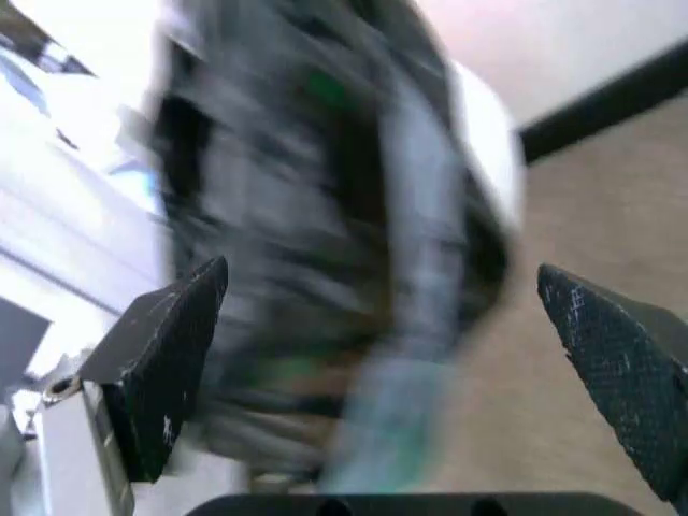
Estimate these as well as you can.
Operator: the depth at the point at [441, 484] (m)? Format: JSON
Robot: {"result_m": 0.431}
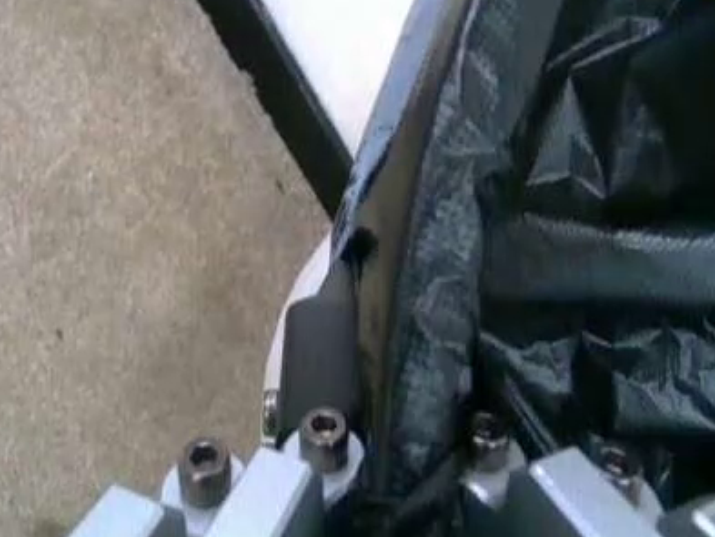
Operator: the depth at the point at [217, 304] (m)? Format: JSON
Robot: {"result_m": 0.446}
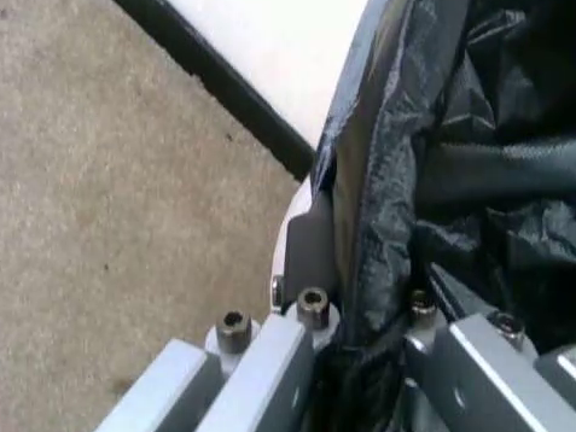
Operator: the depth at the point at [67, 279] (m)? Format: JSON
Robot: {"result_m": 0.389}
